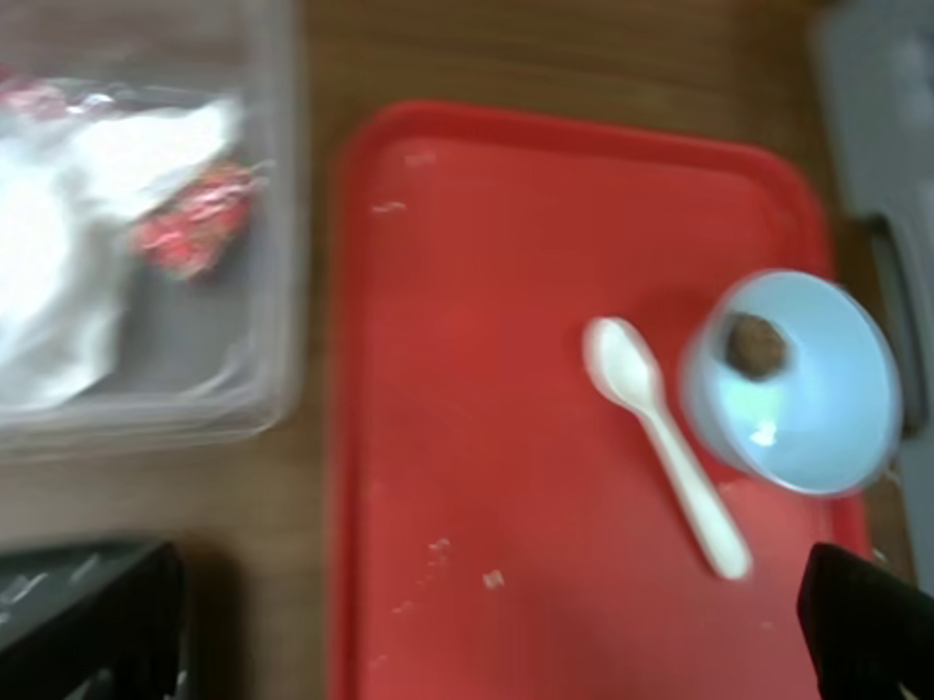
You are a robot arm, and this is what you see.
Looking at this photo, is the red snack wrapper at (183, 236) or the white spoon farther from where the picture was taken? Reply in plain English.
The white spoon, it's more distant.
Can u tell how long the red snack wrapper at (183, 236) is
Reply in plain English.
Around 6.0 cm long.
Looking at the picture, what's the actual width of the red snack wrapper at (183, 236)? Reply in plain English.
I'd say 3.3 cm.
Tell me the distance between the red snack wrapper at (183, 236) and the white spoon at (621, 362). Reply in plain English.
Approximately 22.8 cm.
